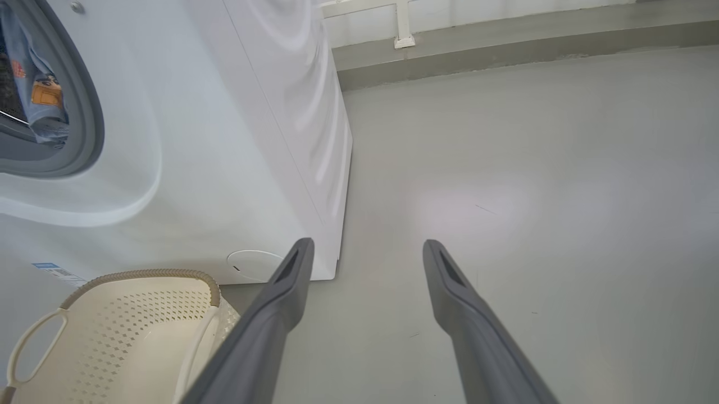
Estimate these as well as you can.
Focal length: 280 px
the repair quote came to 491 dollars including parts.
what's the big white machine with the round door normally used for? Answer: it's normally used for doing laundry.
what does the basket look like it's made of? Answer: plastic
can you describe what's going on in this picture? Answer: a white front-loading machine stands on a shiny grey floor, with some fabric visible through its round door. a cream basket with holes sits in front of it, and two dark gripper fingers reach in from the bottom. the rest of the floor is mostly empty, with a low ledge along the back.
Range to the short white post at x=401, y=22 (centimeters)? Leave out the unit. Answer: 85.7
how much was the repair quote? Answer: 491 dollars
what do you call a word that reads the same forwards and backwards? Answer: a palindrome
